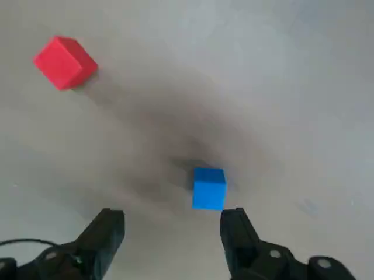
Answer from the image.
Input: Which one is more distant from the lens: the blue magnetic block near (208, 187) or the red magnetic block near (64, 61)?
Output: the blue magnetic block
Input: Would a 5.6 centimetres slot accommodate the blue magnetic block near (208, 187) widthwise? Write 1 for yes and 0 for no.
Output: 1
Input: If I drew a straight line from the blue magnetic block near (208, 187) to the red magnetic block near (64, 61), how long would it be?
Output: 7.3 inches
